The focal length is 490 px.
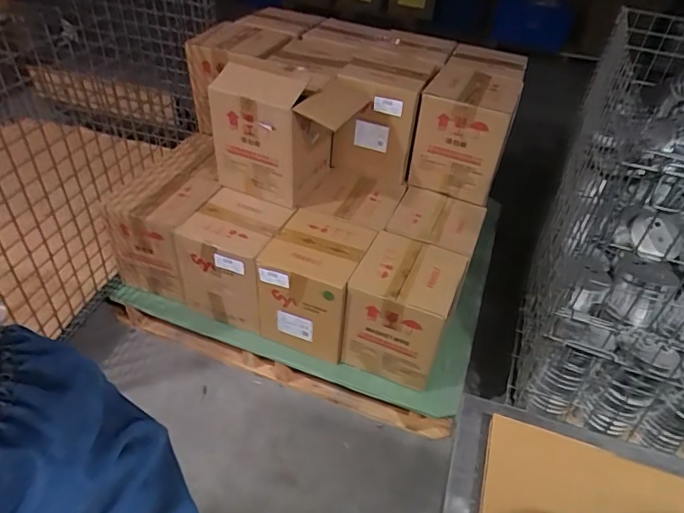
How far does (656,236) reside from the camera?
3.885ft

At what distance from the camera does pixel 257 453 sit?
1.185 m

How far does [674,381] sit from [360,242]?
72.4 cm

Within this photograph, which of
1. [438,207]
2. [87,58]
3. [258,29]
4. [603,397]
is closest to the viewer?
[603,397]

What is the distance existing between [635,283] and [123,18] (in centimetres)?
164.4

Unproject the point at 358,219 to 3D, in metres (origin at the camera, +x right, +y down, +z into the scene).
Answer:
(0.041, -0.092, 1.225)

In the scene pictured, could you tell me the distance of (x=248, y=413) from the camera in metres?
1.250

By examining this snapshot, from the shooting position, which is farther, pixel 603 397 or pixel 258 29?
pixel 258 29

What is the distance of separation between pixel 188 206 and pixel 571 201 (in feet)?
3.227

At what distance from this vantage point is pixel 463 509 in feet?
1.410

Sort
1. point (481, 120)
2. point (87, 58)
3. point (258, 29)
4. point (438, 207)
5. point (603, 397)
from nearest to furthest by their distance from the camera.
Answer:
point (603, 397)
point (481, 120)
point (438, 207)
point (258, 29)
point (87, 58)

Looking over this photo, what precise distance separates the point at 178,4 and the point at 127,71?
397 mm

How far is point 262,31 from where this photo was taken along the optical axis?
1.473 m

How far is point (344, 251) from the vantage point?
3.767 ft

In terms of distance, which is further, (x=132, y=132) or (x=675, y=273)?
(x=132, y=132)

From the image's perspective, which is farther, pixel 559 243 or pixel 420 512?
pixel 559 243

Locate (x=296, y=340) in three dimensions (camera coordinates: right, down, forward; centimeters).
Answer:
(-11.0, 20.5, 121.0)

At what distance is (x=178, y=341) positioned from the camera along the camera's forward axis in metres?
1.359

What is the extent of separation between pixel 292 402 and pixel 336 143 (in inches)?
27.36

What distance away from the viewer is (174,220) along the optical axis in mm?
1172

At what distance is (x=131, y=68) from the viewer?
1703 mm

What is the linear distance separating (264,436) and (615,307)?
88.8cm

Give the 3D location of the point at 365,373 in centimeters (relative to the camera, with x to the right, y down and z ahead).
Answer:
(5.9, 28.4, 119.3)
